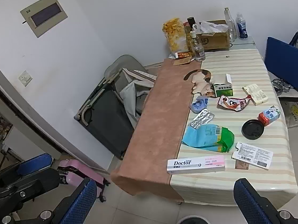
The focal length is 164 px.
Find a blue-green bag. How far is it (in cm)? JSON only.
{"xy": [208, 137], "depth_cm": 60.3}
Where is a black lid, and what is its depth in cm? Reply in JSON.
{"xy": [252, 129], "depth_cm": 57.4}
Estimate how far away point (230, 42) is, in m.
1.035
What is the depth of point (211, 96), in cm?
77.2
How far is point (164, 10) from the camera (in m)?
1.038
